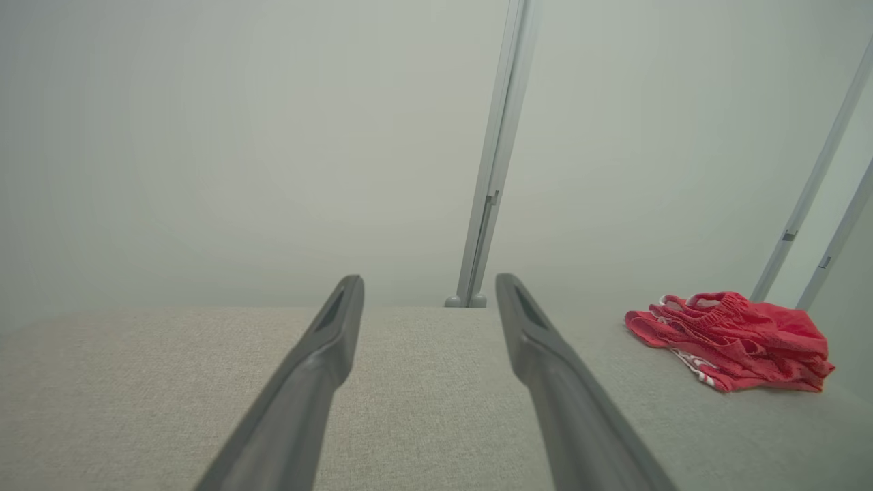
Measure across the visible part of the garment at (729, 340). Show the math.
True span ≈ 11.5 cm
Edges: (729, 292), (729, 391)
Span in pixels = 391 − 292 = 99 px
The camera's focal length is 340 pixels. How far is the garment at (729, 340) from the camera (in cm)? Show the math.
Distance = focal length × true span / span in pixels = 340 × 11.5 / 99 = 39.5 cm
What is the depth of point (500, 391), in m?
0.323
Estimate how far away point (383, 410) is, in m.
0.285
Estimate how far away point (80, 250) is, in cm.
55.5
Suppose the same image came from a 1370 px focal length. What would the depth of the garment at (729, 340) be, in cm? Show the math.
Distance = focal length × true span / span in pixels = 1370 × 11.5 / 99 = 159.1 cm
